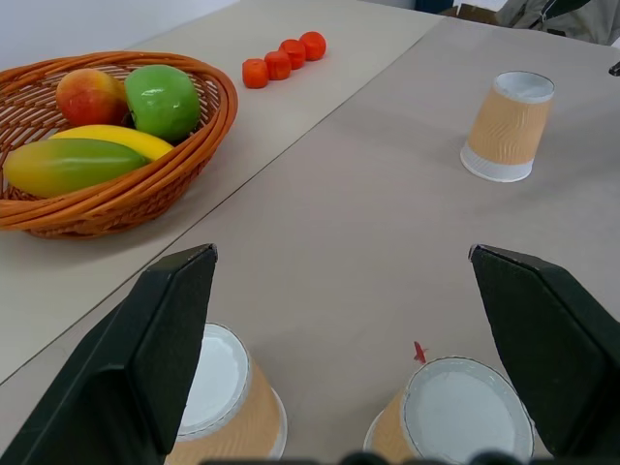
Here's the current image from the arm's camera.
what depth is pixel (172, 284) at
Use centimeters. Roughly is fine. Format: JSON

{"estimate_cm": 7}

What's the depth to pixel (426, 134), in centimeters? Roughly is fine. Format: JSON

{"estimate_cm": 44}

Tell me if pixel (304, 328) is beyond 20 centimetres from the camera. Format: JSON

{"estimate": true}

Depth of pixel (610, 265) from the viewer, in centimeters? Roughly is fine. Format: JSON

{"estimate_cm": 30}

Between pixel (610, 265) and pixel (172, 284), how far is it, in centimeters? Roughly is fine. Format: JSON

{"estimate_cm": 36}

Please identify which of pixel (529, 388) and pixel (295, 113) is nearest the camera. Format: JSON

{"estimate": "pixel (529, 388)"}

How far do you reckon pixel (529, 388) is from pixel (295, 113), in centimeters? Roughly is fine. Format: JSON

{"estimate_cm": 44}

